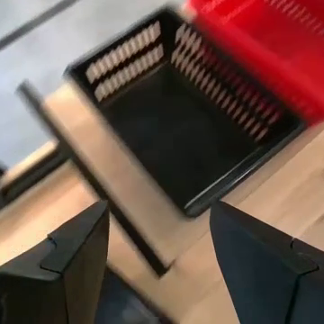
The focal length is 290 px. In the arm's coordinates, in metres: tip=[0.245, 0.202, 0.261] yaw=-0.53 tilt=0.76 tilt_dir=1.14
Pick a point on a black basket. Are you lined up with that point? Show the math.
Black basket: pixel (186, 127)
Where the gripper would land, going straight down: (167, 253)
Gap right in the image ≈ 0.022 m
Gap up in the image ≈ 0.114 m
Image right, in the arm's axes = (cos(yaw), sin(yaw)) = (cos(-0.53), sin(-0.53)) = (0.863, -0.506)
Image up, in the arm's axes = (-sin(yaw), cos(yaw)) = (0.506, 0.863)
Move = gap right × image right + gap up × image up = 0.022 × (0.863, -0.506) + 0.114 × (0.506, 0.863) = (0.077, 0.087) m
Goal = tip + move = (0.245, 0.202) + (0.077, 0.087) = (0.322, 0.289) m
Distance to move = √(0.077² + 0.087²) = 0.116 m
Lined up (within 0.02 m)? 0.116 ≥ 0.02, so no
